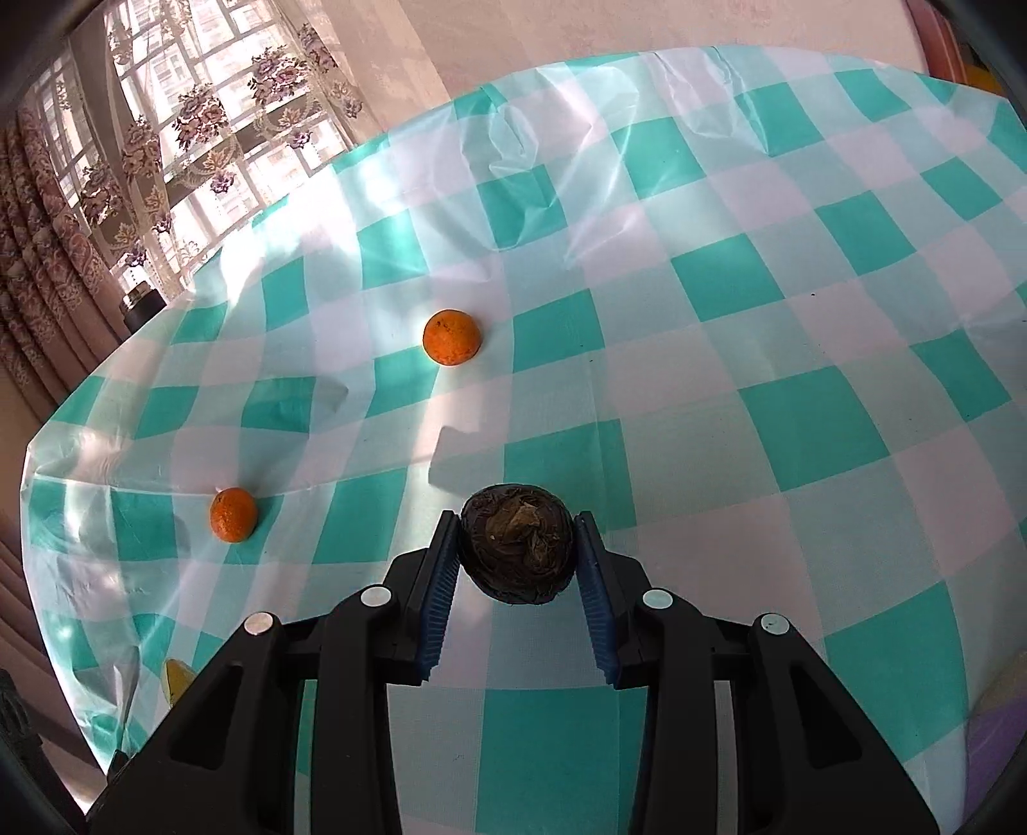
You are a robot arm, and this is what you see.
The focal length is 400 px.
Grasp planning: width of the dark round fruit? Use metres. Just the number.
0.032

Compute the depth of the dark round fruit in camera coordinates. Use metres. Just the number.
0.104

